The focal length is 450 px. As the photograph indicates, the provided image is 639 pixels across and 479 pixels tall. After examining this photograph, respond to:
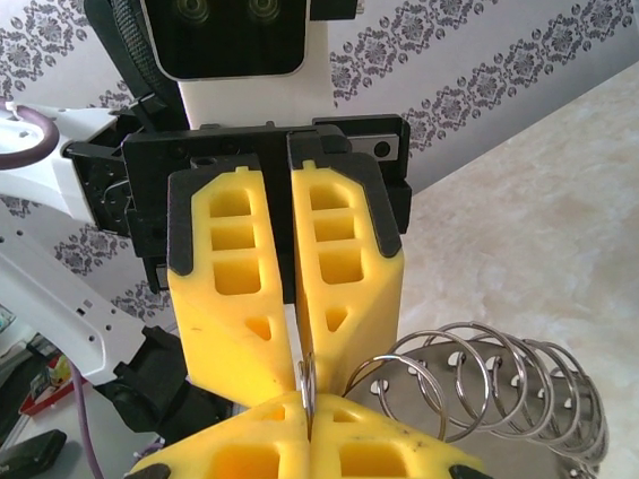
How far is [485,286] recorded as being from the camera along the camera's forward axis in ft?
1.499

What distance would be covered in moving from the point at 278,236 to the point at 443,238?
0.435 metres

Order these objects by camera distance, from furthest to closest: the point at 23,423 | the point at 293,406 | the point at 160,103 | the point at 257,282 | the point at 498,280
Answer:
the point at 23,423 → the point at 498,280 → the point at 160,103 → the point at 257,282 → the point at 293,406

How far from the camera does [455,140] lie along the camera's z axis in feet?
2.330

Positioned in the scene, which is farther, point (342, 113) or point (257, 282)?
point (342, 113)

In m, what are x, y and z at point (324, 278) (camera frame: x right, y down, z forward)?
(0.001, 0.010, 0.111)

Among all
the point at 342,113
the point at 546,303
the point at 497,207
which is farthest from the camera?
the point at 342,113

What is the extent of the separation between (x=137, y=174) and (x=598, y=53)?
75.4 centimetres

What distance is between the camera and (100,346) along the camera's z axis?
416mm

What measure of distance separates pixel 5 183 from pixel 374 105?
516 mm

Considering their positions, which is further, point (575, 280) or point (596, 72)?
point (596, 72)

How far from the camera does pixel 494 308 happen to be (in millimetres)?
426

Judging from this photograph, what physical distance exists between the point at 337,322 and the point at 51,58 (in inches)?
27.05

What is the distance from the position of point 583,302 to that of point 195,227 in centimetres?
37.3

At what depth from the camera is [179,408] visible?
0.461 meters

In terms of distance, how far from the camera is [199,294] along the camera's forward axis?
0.099 meters

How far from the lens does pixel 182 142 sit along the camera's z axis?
0.452ft

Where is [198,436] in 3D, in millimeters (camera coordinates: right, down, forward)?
(-20, 32, 71)

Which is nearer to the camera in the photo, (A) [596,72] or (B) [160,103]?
(B) [160,103]

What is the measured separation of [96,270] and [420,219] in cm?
55.2

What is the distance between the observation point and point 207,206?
11.7cm

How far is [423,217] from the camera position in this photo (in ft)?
2.052

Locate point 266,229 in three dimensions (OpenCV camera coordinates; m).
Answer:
(-0.013, -0.002, 0.112)
